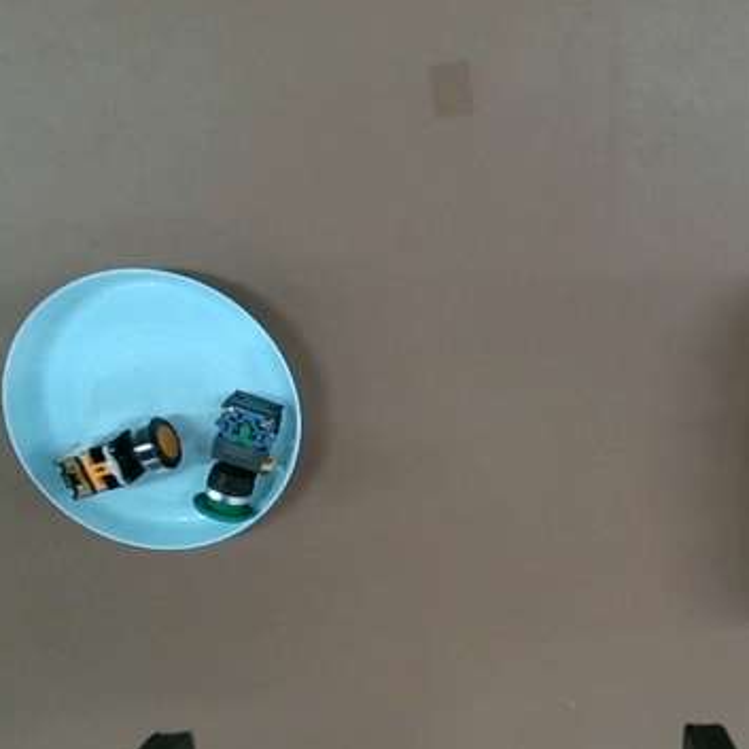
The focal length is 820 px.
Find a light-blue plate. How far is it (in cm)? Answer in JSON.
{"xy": [119, 349], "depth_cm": 52.0}
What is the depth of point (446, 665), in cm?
59.6
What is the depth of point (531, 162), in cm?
49.0
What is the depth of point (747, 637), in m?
0.594
